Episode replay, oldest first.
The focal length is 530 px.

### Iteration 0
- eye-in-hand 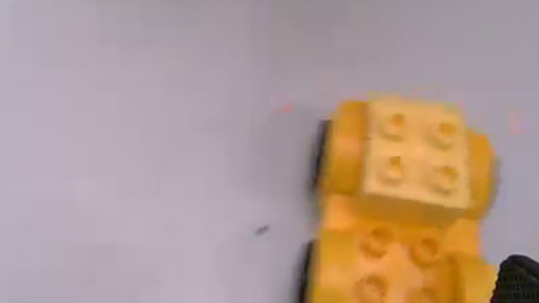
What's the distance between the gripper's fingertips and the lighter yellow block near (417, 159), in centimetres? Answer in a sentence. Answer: Right now, the lighter yellow block near (417, 159) is 8.8cm from the gripper tips.

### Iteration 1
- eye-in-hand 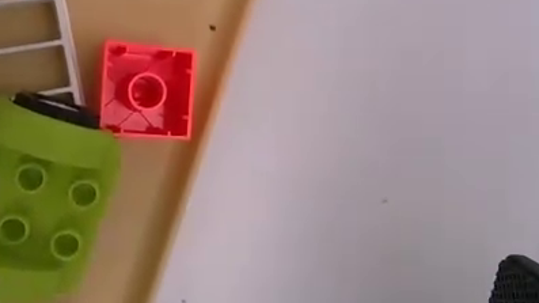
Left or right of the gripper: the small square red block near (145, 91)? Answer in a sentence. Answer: With respect to the fingers, the small square red block near (145, 91) is located on the left.
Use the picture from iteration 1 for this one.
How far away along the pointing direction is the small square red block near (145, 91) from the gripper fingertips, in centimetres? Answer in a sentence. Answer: The forward distance from the fingertips along the gripper's axis to the small square red block near (145, 91) is 9.8cm.

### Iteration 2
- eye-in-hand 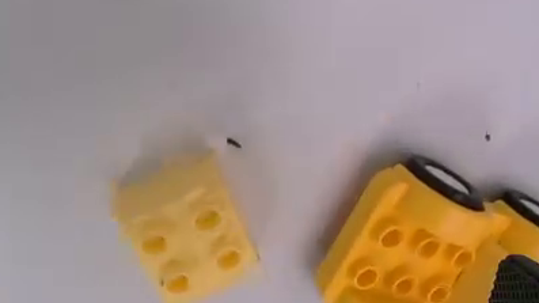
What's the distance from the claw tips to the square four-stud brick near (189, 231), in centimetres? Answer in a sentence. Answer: Measured at the fingertips, my distance to the square four-stud brick near (189, 231) is 5.5cm.

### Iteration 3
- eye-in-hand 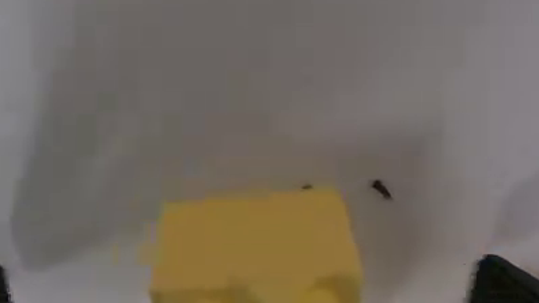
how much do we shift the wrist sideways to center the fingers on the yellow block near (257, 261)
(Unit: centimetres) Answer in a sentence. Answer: To line the gripper up with the yellow block near (257, 261), it needs to move 0.2cm to the right.

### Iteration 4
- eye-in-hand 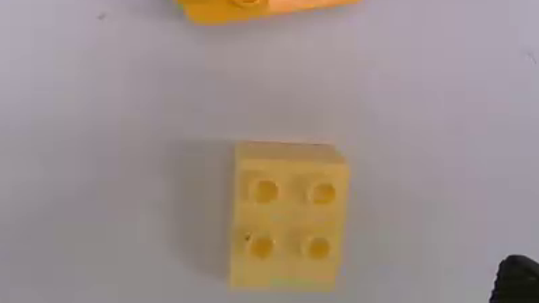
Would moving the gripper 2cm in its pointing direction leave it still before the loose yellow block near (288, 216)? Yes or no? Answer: yes

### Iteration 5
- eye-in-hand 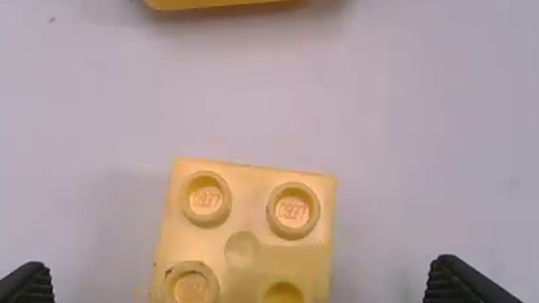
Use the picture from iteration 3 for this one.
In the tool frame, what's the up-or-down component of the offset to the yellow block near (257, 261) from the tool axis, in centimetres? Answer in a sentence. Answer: In the end effector frame, the vertical misalignment between the approach axis and the yellow block near (257, 261) is 1.8cm up.
